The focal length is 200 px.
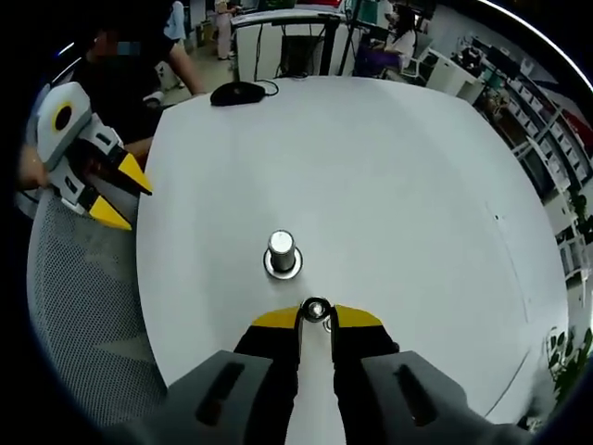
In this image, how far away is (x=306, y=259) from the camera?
19.8 centimetres

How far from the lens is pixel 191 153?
0.820 ft

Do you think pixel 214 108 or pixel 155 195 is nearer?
pixel 155 195

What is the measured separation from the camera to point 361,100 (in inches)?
14.09

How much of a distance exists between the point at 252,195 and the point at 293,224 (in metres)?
0.062

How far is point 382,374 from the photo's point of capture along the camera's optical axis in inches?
1.73

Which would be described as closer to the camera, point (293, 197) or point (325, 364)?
point (325, 364)

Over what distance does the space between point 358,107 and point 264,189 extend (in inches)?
10.70

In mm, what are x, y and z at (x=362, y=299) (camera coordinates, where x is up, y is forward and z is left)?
(-81, 183, -56)

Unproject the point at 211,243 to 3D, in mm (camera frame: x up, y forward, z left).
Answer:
(-25, 194, 105)

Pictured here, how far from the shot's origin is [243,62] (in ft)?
4.152

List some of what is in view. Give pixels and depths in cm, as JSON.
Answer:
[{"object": "washer", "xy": [316, 310], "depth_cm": 12.1}, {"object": "larger bolt", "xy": [283, 252], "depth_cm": 13.0}]

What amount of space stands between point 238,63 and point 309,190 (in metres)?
1.844

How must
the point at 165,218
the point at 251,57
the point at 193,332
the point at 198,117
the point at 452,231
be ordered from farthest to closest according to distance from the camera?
the point at 251,57
the point at 198,117
the point at 452,231
the point at 165,218
the point at 193,332

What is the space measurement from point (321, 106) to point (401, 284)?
32.9 centimetres

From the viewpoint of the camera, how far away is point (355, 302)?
18.0 centimetres

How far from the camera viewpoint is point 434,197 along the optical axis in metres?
0.255

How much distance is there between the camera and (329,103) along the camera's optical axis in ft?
1.099
